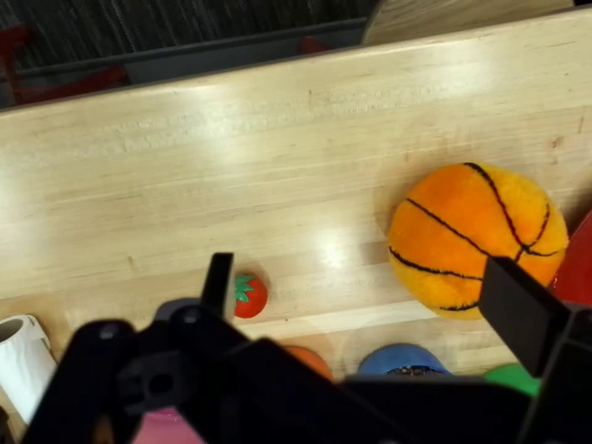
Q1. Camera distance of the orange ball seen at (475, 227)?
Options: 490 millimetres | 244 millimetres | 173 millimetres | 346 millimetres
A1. 346 millimetres

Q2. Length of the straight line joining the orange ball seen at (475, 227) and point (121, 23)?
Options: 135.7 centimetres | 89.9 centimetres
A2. 135.7 centimetres

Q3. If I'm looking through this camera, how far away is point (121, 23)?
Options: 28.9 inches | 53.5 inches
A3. 53.5 inches

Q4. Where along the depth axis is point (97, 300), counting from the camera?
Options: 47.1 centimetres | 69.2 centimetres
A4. 47.1 centimetres

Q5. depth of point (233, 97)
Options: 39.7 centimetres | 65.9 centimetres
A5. 39.7 centimetres

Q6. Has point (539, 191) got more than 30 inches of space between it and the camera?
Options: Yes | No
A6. No

